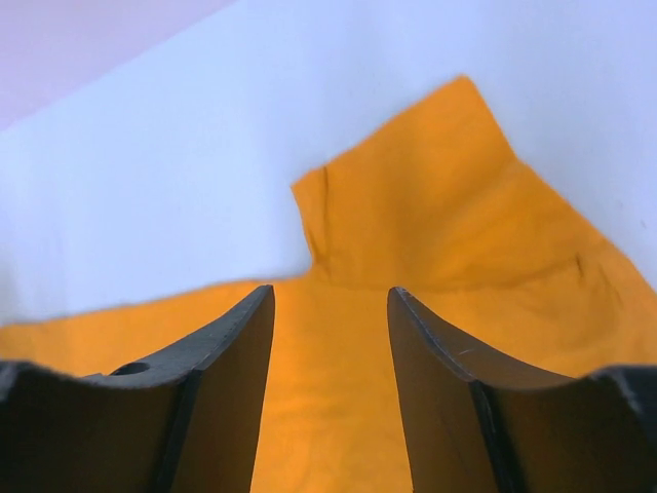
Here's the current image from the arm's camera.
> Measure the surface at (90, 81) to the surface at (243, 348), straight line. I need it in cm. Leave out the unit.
44.1
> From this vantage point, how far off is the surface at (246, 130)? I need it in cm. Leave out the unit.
37.7
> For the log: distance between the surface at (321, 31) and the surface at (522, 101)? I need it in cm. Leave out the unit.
18.6
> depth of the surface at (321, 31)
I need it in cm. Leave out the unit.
35.9
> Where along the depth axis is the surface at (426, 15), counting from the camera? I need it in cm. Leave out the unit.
32.5
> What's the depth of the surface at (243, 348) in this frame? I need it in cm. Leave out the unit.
9.8
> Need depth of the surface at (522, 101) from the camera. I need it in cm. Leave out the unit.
29.0
